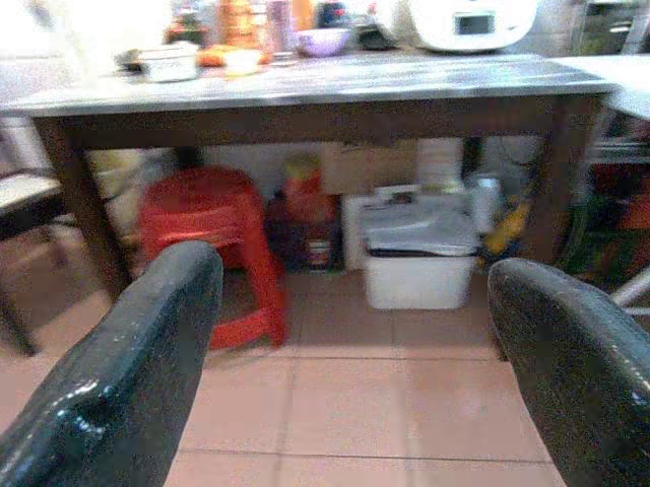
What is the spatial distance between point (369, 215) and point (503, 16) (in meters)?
0.594

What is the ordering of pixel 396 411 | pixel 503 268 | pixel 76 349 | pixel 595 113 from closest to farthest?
pixel 76 349
pixel 503 268
pixel 595 113
pixel 396 411

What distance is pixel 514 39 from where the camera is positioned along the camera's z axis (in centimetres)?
96.5

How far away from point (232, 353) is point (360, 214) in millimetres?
539

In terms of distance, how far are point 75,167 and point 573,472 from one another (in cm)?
98.5

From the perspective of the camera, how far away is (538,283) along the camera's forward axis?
8.4 centimetres

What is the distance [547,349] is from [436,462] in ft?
2.991

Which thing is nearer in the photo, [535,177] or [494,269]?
[494,269]

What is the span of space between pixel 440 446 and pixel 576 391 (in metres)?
0.931

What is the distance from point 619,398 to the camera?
60 mm

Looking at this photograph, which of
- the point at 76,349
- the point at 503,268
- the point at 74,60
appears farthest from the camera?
the point at 74,60

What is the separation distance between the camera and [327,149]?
3.966 feet

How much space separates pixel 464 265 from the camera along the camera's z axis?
111.8 cm

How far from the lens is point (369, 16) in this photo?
3.843 ft

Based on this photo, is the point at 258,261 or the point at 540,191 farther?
the point at 258,261

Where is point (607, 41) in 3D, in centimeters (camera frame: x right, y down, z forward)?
(67.9, -49.4, 100.8)

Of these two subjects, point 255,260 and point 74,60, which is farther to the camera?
point 74,60

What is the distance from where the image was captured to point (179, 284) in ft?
0.251

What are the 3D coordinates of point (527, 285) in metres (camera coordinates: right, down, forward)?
(0.041, 0.009, 0.086)

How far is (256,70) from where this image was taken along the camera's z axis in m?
0.925

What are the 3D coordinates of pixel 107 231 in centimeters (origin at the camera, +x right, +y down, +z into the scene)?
(-50.7, -2.4, 93.3)

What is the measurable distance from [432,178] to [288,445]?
85.7 centimetres

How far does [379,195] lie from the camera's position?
123.4 centimetres
